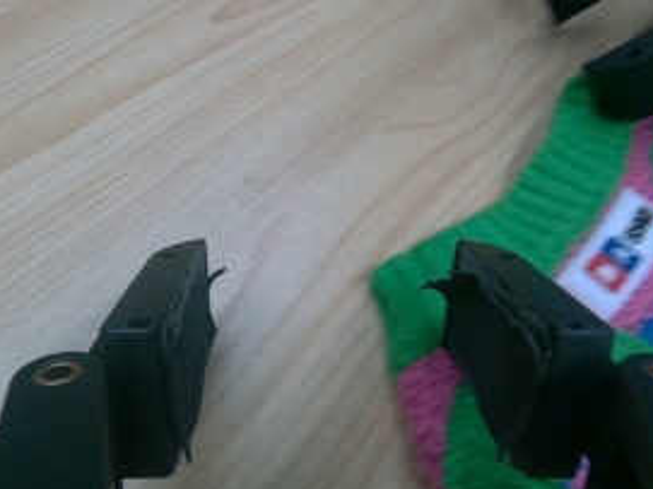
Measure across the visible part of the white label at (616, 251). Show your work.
Real size ≈ 1.5 cm
Opposite edges: (592, 234), (647, 274)
Size in pixels = sqrt((647 - 592)^2 + (274 - 234)^2) = 68 px
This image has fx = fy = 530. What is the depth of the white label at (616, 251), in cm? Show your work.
Depth = focal length * real size / size in pixels = 530 * 1.5 / 68 = 11.7 cm
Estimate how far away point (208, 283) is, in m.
0.11
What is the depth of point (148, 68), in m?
0.15
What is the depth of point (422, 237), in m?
0.13
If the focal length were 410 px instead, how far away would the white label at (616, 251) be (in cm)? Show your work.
Depth = focal length * real size / size in pixels = 410 * 1.5 / 68 = 9.0 cm
